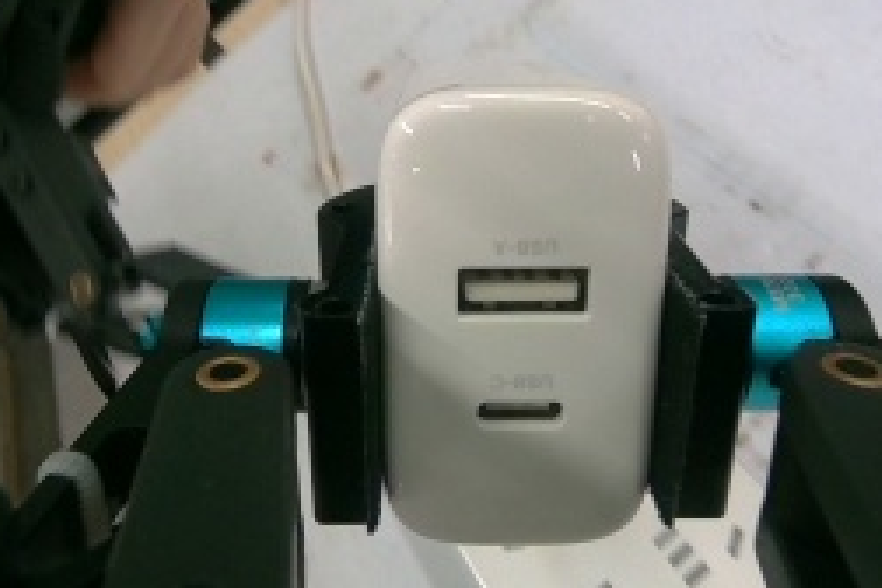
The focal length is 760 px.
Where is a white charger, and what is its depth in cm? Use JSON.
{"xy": [523, 190], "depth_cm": 8.1}
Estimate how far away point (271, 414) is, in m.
0.065
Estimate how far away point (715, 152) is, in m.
0.315
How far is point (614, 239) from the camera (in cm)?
8.2
